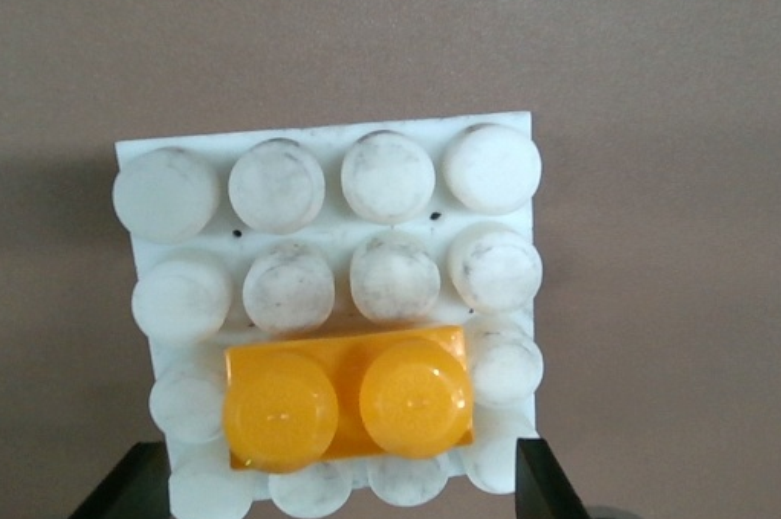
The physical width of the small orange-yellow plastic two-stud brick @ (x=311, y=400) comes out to three centimetres.
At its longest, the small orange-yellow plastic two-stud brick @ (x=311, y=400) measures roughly six centimetres.
